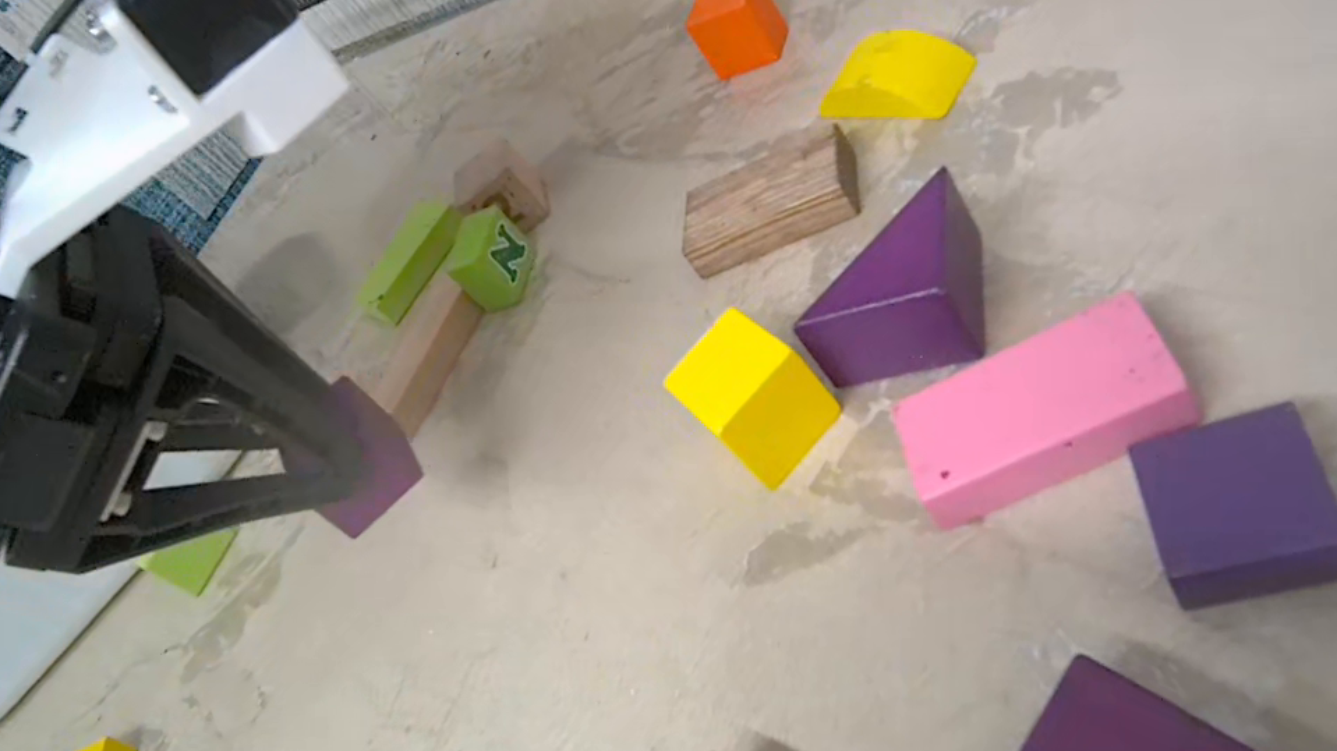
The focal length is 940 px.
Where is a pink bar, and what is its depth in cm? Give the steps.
Location: (1056, 403)
Edges: (1014, 347), (1071, 478)
Apparent span = sqrt((1071 - 1014)^2 + (478 - 347)^2) = 143 px
True span: about 3.1 cm
Distance = focal length * true span / apparent span = 940 * 3.1 / 143 = 20.4 cm
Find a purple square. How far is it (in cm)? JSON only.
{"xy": [1242, 507], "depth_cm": 17.7}
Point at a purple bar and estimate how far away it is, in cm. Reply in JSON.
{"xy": [386, 450], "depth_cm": 29.3}
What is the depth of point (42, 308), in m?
0.200
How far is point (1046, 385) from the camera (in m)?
0.216
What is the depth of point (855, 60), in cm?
33.1
